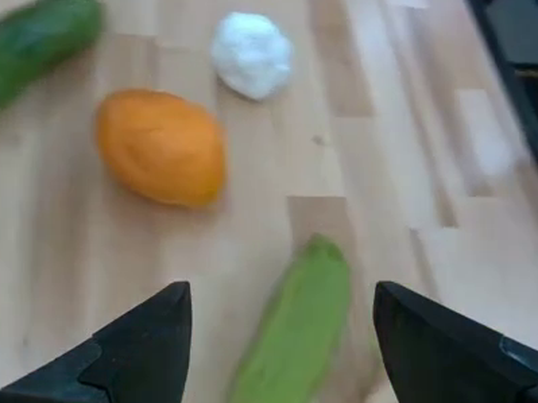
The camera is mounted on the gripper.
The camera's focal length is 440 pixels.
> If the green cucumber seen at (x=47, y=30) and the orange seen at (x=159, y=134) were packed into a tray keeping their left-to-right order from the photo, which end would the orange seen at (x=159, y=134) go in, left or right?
Right
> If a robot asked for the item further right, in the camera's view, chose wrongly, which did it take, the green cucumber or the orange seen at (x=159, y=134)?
The green cucumber
